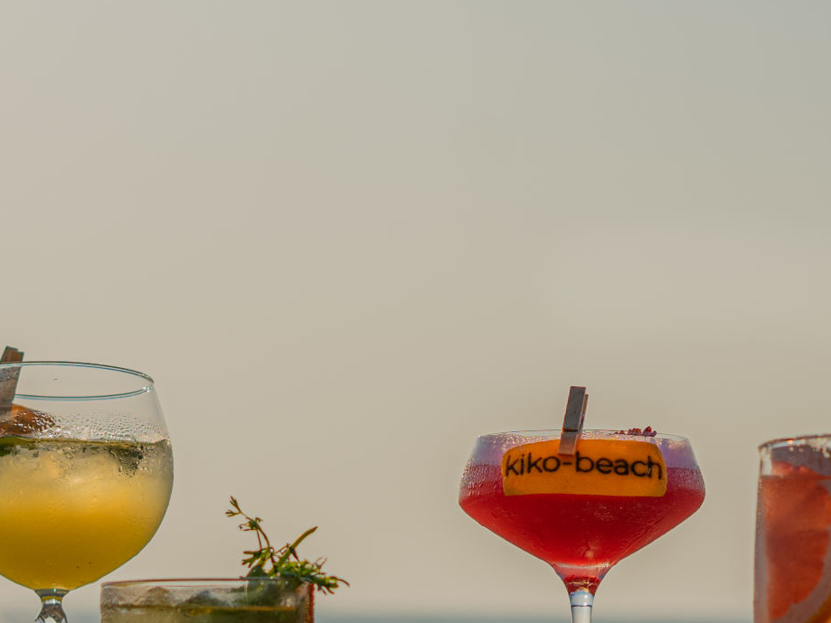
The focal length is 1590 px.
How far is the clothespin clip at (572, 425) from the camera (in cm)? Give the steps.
Endpoints: (580, 386), (565, 456)
Real size ≈ 14.6 cm
Size in the image = √((580 - 565)² + (456 - 386)²) = 72 px
Distance = focal length · real size / size in the image = 1590 · 14.6 / 72 = 322.4 cm
